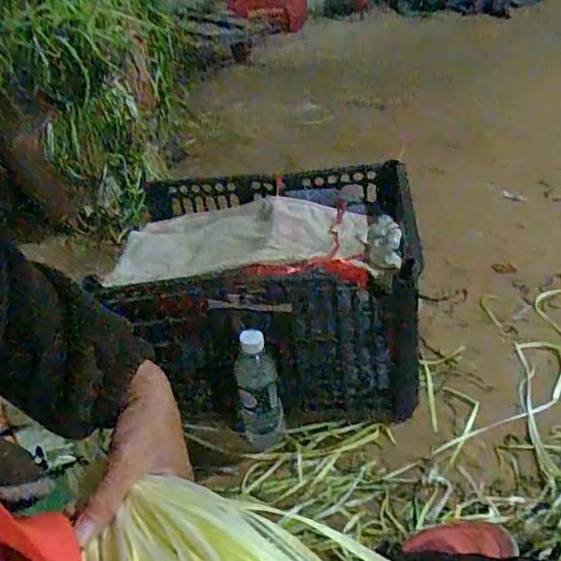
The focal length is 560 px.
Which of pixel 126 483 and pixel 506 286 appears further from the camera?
pixel 506 286

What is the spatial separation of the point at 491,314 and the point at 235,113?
4.948 ft

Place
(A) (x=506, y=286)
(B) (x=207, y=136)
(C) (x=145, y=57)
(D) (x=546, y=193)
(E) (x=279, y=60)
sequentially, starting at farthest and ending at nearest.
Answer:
(E) (x=279, y=60)
(B) (x=207, y=136)
(C) (x=145, y=57)
(D) (x=546, y=193)
(A) (x=506, y=286)

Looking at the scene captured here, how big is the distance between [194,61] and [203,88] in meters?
0.12

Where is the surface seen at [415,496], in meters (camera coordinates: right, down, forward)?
(0.184, 0.295, 0.763)

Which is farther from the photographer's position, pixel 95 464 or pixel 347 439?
pixel 347 439

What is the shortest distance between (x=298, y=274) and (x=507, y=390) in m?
0.41

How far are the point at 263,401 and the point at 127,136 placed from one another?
3.046 ft

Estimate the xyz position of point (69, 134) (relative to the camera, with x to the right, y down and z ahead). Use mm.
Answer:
(-529, -364, 1399)

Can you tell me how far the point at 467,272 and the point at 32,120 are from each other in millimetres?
1083

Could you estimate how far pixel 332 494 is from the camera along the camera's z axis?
788 mm

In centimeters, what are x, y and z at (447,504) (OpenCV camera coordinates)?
(22.3, 29.9, 74.7)

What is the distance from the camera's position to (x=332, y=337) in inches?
32.12

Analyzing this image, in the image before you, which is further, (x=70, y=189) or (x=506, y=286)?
(x=70, y=189)

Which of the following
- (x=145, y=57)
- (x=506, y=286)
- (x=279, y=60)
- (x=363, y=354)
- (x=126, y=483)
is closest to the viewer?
(x=126, y=483)

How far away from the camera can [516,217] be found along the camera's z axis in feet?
4.66

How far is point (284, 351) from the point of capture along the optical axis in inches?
32.86

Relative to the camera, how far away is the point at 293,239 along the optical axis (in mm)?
928

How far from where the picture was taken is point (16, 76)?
4.327 feet

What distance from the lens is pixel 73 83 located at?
4.383 ft

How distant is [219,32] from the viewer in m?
2.66

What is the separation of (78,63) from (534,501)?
1281 mm

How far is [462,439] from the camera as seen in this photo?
0.83m
